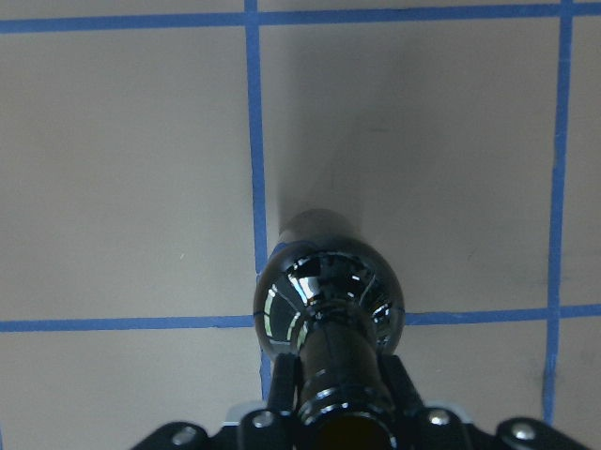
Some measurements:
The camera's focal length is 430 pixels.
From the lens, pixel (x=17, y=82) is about 13 inches away.
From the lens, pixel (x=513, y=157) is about 14 inches away.
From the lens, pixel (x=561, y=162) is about 14 inches away.
